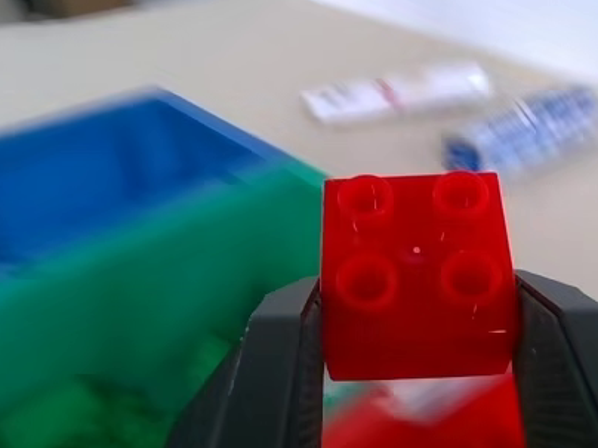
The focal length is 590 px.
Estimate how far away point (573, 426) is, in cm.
6.6
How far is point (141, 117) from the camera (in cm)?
37.1
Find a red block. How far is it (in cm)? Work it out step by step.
Location: (418, 274)
Edges: (414, 176), (421, 377)
Apparent size = √((421 − 414)² + (377 − 176)²) = 201 px
Real size ≈ 3.4 cm
Distance from the camera = focal length × real size / apparent size = 590 × 3.4 / 201 = 10.0 cm
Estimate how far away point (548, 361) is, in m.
0.076
